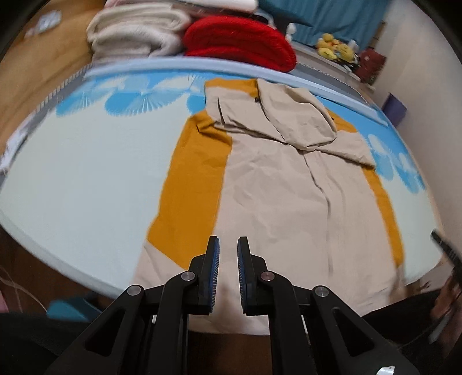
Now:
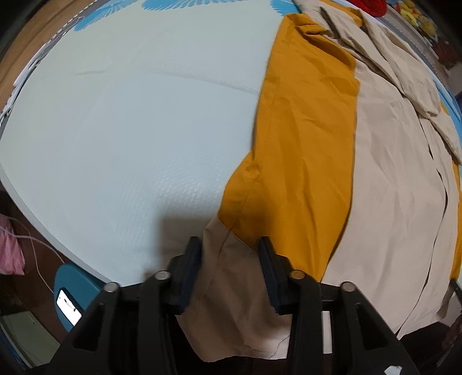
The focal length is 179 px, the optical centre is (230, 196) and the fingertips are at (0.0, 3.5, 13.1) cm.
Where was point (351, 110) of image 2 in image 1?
[219, 177]
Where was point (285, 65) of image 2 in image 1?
[179, 162]
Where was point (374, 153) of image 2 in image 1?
[235, 196]
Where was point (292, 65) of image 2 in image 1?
[183, 161]
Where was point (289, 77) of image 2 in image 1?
[180, 170]
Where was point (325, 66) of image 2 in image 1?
[204, 153]
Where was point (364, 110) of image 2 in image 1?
[230, 173]
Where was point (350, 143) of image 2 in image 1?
[217, 197]
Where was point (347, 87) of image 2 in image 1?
[218, 162]
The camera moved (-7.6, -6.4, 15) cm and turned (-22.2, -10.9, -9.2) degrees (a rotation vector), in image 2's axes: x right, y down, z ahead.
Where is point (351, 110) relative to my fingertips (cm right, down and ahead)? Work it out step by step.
Match in image 1: (219, 177)
Lens distortion: too large to triangulate
Depth by eye ≈ 14.1 cm
Right of the camera ≈ 12.9 cm
Down from the camera ≈ -9.2 cm
Offset = (right, down, depth) − fingertips = (12.9, -9.2, 14.1) − (0.0, 3.5, 13.1) = (12.9, -12.7, 1.0) cm
Between the fingers? no
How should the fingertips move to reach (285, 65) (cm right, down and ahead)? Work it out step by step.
Match in image 1: (179, 162)
Lens distortion: too large to triangulate
Depth by eye ≈ 14.5 cm
Right of the camera ≈ 5.9 cm
Down from the camera ≈ -13.8 cm
Offset = (right, down, depth) − fingertips = (5.9, -13.8, 14.5) − (0.0, 3.5, 13.1) = (5.9, -17.3, 1.4) cm
Between the fingers? no
